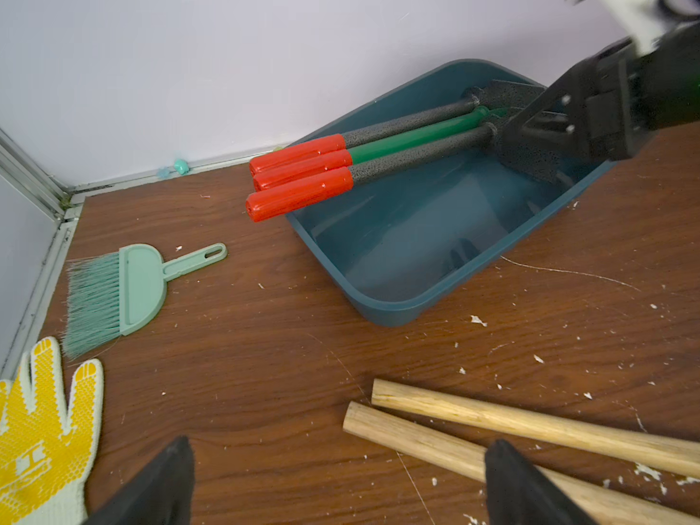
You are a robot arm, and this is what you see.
jaw tips to the yellow glove at (x=29, y=454) forward along the tool axis - 12.6 centimeters
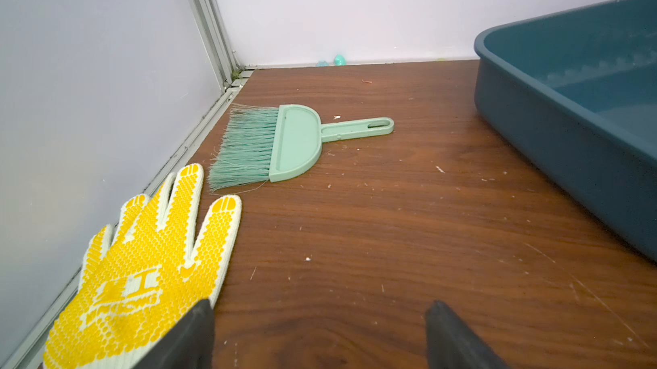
jaw tips to the mint green plastic hand brush at (x=274, y=138) forward along the tool axis - 21.9 centimeters
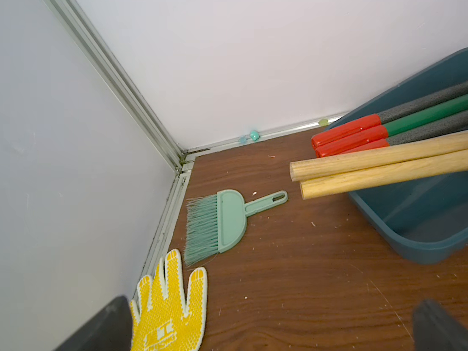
jaw tips to the handle at (x=277, y=199) forward along the tool axis - 34.0 centimeters
